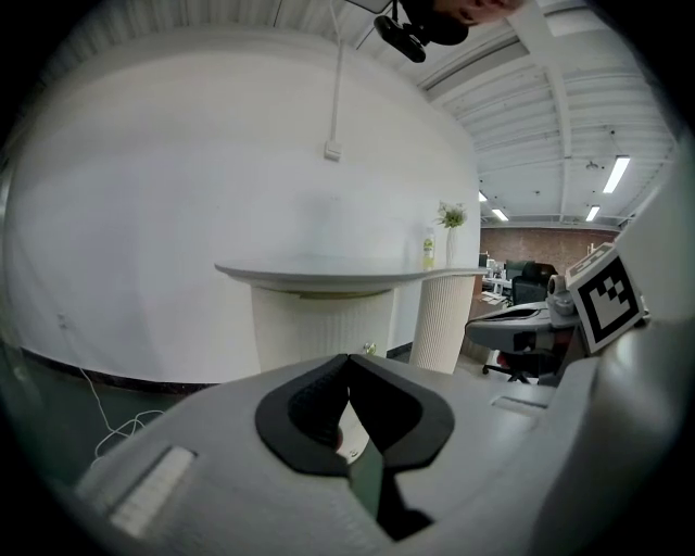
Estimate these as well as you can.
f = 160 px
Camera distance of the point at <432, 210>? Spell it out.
Forty-seven inches
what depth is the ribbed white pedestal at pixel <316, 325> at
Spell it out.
Twelve inches
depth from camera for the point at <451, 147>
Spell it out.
Fifty-one inches
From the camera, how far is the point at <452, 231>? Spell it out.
Thirty-three inches
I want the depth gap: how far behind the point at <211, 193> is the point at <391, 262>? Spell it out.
Twenty inches
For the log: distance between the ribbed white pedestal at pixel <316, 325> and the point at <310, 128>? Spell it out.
Thirty-nine inches
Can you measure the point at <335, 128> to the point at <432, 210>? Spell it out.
Thirty-seven inches
